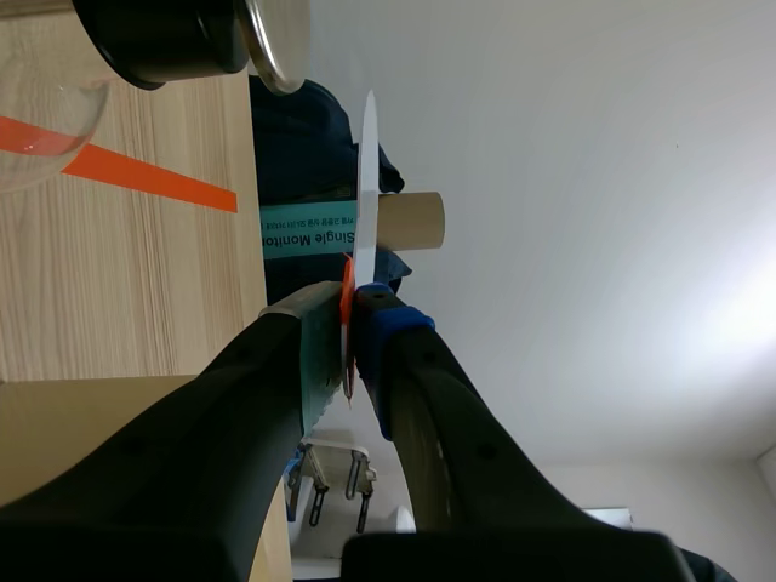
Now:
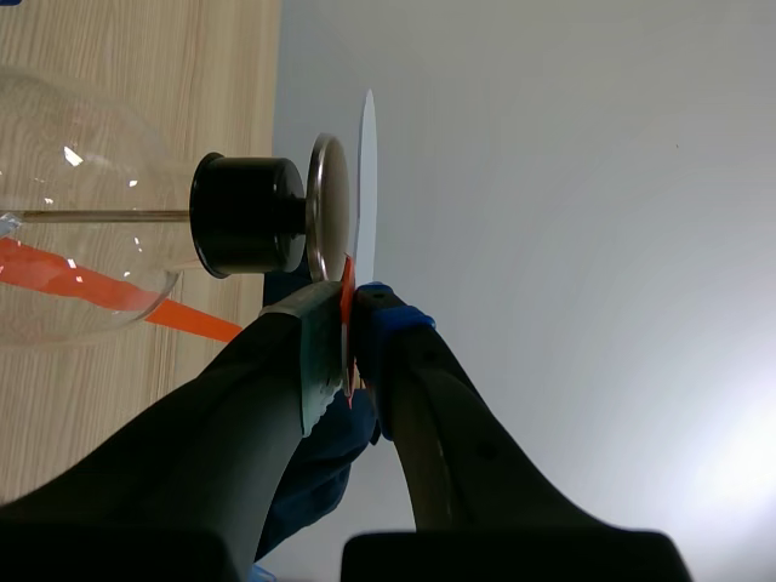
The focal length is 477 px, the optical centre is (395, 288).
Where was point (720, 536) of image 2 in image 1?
[720, 376]
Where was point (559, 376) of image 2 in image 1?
[572, 233]
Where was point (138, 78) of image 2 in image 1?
out of view
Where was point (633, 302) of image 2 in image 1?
[654, 150]
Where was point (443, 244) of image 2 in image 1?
[448, 96]
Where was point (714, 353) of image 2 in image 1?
[737, 200]
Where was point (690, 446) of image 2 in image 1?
[700, 296]
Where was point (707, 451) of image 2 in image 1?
[717, 300]
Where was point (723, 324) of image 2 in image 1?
[750, 168]
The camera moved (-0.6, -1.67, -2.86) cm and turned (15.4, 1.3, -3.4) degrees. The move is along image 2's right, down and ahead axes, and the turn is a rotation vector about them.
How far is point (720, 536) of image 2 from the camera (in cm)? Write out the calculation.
Match in image 1: (720, 376)
Lens distortion: small
Corrected for the turn = (720, 376) rotated by (-15.4, -1.3, 3.4) degrees = (725, 538)
Disparity in x = 725 − 720 = 5 px, too small to triangulate
Depth by eye ≈ 154.0 cm
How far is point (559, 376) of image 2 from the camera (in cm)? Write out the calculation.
Match in image 1: (572, 233)
Lens distortion: small
Corrected for the turn = (572, 233) rotated by (-15.4, -1.3, 3.4) degrees = (560, 372)
Disparity in y = 372 − 376 = -4 px, too small to triangulate
Depth by eye ≈ 123.1 cm
